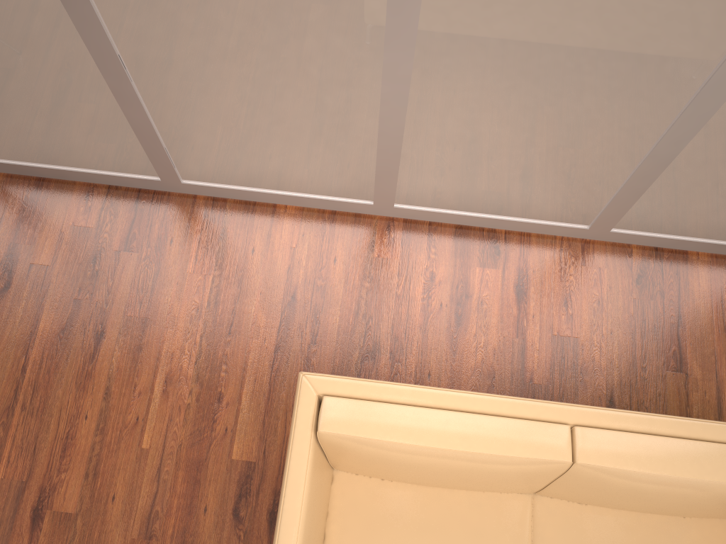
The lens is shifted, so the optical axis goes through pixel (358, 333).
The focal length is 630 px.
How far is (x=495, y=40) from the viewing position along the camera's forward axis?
6.26ft

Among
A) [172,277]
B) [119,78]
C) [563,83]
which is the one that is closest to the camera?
[563,83]

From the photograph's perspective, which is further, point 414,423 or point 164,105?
point 164,105

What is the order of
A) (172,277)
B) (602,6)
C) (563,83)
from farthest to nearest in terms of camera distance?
(172,277)
(563,83)
(602,6)

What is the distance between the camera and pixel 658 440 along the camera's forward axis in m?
1.96

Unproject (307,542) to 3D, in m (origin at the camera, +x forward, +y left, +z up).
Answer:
(1.97, 0.16, -0.66)

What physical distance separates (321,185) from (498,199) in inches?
31.5

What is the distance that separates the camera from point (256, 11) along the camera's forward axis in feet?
6.27

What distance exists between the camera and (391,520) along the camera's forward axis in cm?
227

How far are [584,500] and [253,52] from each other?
6.28ft

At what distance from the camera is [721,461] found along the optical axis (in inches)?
76.1

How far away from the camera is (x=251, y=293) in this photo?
2961mm

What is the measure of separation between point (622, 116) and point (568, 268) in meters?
0.96

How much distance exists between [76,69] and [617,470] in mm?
2315

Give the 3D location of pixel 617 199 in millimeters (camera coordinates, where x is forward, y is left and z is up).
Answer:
(2664, -1102, 568)

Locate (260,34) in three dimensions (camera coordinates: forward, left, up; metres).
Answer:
(2.00, 0.31, 0.95)

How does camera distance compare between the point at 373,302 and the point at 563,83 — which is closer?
the point at 563,83

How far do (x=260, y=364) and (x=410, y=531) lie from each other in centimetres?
105

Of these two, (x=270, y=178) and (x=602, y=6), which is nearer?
(x=602, y=6)

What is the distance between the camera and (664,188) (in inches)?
101

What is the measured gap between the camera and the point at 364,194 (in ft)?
9.50

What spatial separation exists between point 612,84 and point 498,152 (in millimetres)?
517

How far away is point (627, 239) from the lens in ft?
9.80
